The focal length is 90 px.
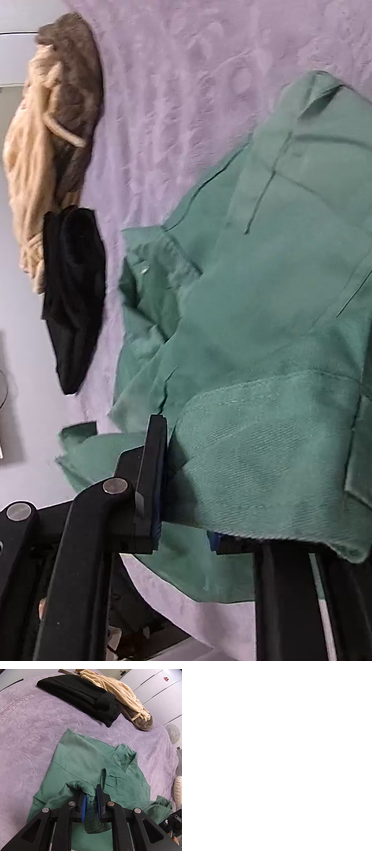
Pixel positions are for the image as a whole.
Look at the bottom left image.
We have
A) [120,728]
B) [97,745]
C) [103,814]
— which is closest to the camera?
[103,814]

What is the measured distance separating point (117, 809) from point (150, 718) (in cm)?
87.4

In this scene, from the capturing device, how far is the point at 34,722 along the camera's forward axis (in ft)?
0.708

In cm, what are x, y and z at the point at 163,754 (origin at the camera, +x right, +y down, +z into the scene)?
(73.3, -6.3, 65.0)

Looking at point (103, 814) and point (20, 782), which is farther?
point (20, 782)

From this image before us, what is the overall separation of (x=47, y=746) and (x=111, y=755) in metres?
0.221

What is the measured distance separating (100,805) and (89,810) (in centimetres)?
2.6

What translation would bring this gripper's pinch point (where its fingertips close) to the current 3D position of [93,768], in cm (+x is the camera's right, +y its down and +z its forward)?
(0.6, -1.4, 13.8)

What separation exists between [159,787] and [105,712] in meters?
0.709

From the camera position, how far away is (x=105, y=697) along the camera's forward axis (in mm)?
320

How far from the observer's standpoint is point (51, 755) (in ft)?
0.729

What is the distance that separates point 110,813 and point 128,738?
0.482 metres

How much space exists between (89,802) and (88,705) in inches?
14.40

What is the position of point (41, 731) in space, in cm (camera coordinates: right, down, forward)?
(-15.1, -9.1, 22.4)

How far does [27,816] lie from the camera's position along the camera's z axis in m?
0.135

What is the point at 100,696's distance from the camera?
34.2 cm

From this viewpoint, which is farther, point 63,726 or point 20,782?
point 63,726

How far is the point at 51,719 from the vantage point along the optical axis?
0.249m

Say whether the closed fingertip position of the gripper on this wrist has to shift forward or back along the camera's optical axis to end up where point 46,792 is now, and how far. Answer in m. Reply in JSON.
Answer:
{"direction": "forward", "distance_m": 0.040}

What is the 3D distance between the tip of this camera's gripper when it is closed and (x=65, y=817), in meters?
0.079

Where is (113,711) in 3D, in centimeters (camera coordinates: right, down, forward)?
(10.5, -23.0, 35.1)

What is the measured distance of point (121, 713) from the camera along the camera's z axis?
0.544 meters

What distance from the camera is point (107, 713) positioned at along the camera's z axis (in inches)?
12.90

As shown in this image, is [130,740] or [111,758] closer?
[111,758]

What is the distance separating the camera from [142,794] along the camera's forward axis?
36.5 cm

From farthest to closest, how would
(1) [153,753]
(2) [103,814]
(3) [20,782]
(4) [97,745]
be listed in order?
(1) [153,753] → (4) [97,745] → (3) [20,782] → (2) [103,814]

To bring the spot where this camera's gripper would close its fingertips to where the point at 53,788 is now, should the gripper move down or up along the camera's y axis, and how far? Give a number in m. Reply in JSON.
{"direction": "down", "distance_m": 0.024}
